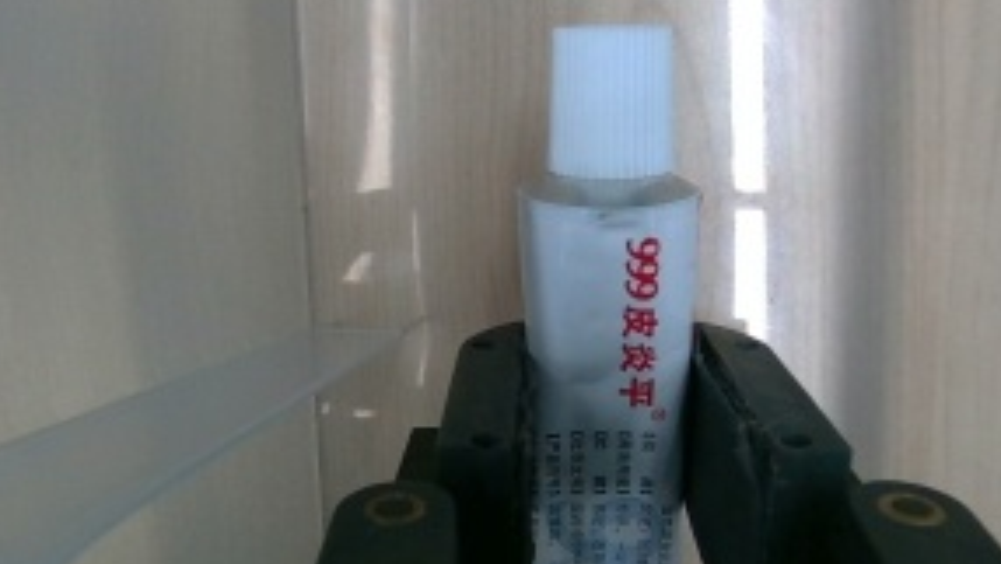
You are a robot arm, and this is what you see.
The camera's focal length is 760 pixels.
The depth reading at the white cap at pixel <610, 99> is eighty-two millimetres.
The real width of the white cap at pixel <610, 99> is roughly fourteen millimetres.
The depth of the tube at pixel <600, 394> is eighty-eight millimetres.
